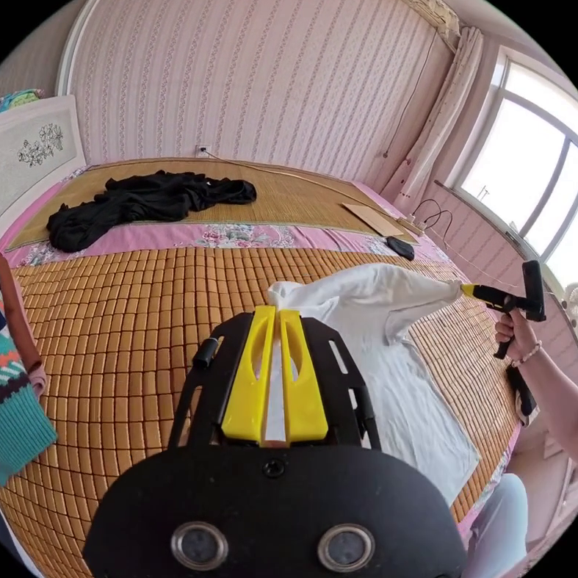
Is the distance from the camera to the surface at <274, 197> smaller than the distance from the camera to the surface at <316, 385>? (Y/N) N
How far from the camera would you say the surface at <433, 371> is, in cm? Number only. 42.2
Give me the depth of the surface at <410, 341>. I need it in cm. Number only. 46.4
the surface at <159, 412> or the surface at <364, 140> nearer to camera surface at <159, 412>
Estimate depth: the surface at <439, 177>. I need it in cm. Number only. 144.1
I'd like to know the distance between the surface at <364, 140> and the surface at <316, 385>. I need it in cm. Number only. 194.6
